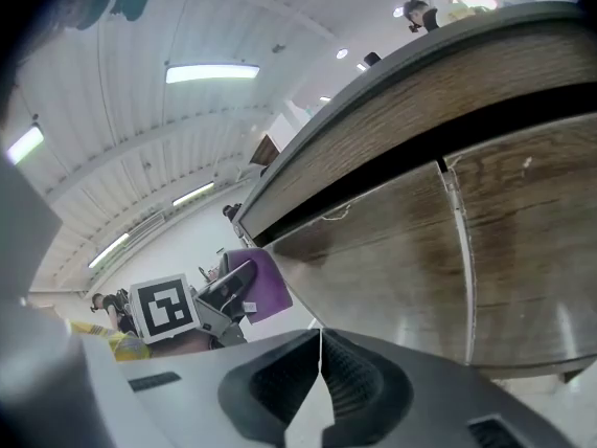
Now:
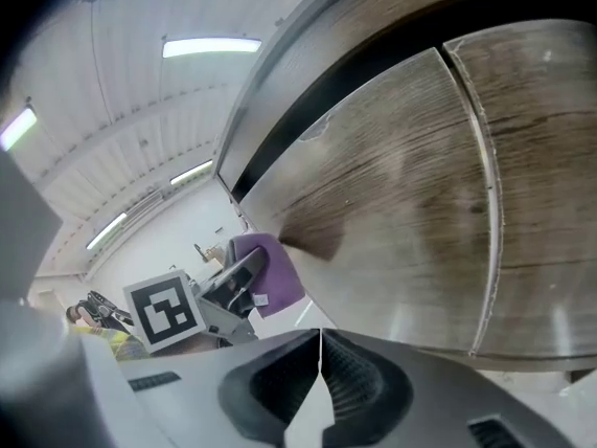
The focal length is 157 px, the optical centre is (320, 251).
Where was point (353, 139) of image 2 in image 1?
[367, 224]
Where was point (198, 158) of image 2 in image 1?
[199, 180]
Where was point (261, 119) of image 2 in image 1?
[289, 195]
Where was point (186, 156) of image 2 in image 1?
[188, 178]
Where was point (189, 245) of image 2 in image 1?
[193, 267]
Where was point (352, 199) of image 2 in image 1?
[364, 262]
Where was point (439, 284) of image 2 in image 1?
[431, 317]
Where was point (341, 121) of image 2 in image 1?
[358, 211]
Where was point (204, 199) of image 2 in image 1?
[205, 220]
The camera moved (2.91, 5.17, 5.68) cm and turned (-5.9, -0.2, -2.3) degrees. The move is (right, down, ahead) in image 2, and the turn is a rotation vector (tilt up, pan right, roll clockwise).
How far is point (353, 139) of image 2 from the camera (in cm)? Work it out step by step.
In image 1: (367, 224)
Lens distortion: too large to triangulate
Depth ≈ 12.3 cm
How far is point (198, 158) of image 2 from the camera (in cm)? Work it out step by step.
In image 1: (199, 180)
Lens distortion: too large to triangulate
Depth ≈ 297.5 cm
